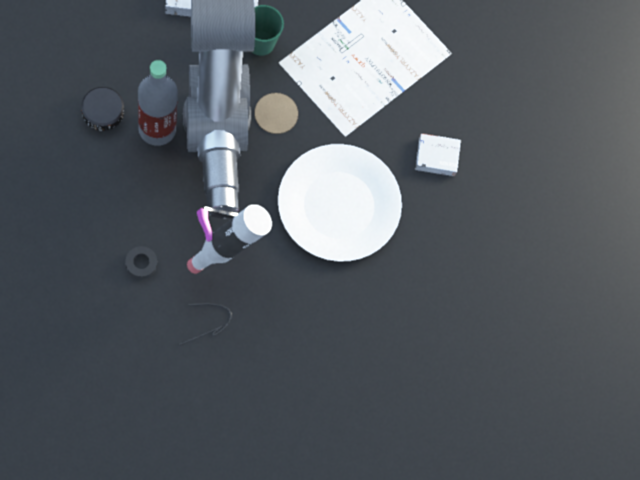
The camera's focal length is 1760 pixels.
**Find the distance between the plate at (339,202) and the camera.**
The plate at (339,202) lies at roughly 3.55m from the camera.

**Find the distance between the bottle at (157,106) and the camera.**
The bottle at (157,106) lies at roughly 3.38m from the camera.

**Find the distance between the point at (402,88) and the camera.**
The point at (402,88) lies at roughly 3.65m from the camera.

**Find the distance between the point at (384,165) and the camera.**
The point at (384,165) lies at roughly 3.57m from the camera.

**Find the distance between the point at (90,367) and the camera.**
The point at (90,367) lies at roughly 3.40m from the camera.

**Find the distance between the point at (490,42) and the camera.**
The point at (490,42) lies at roughly 3.70m from the camera.

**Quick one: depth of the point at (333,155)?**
The estimated depth of the point at (333,155) from the camera is 3.57m.

